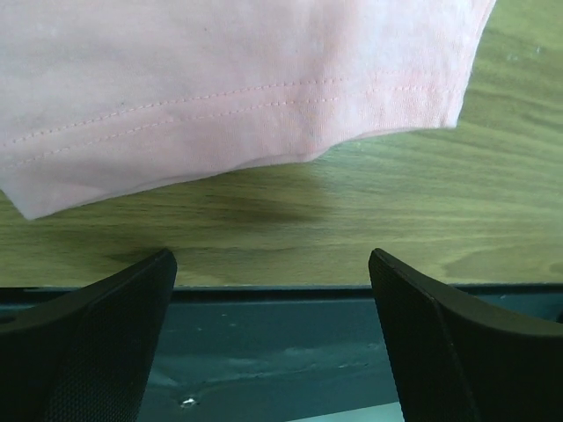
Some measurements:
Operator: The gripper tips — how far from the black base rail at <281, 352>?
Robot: about 3.6 inches
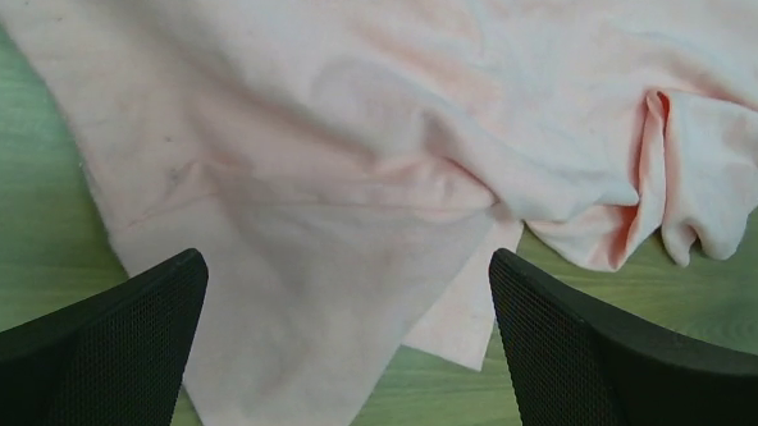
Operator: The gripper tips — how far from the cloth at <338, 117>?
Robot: about 3.9 inches
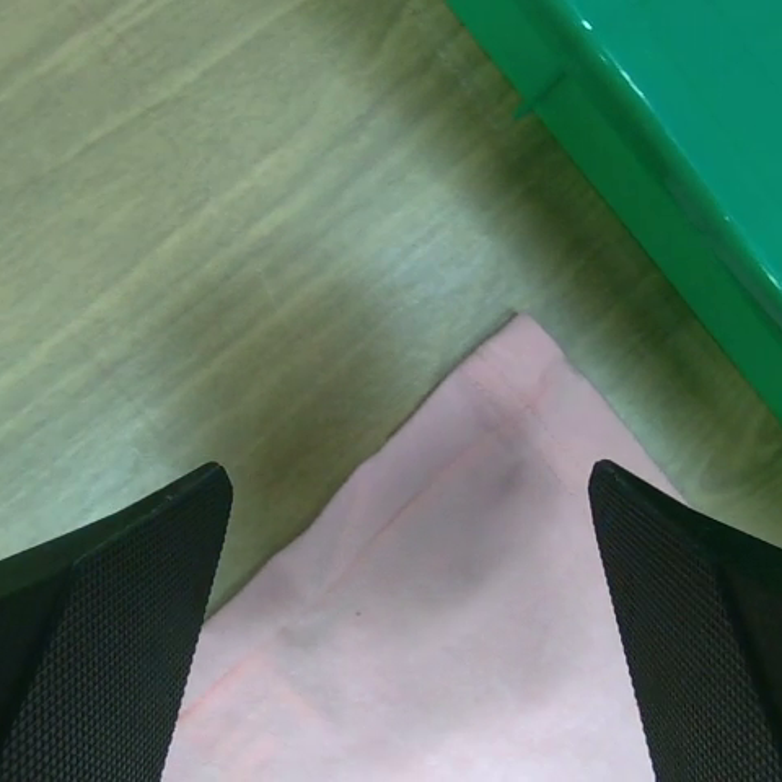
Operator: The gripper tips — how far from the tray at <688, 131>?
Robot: about 3.6 inches
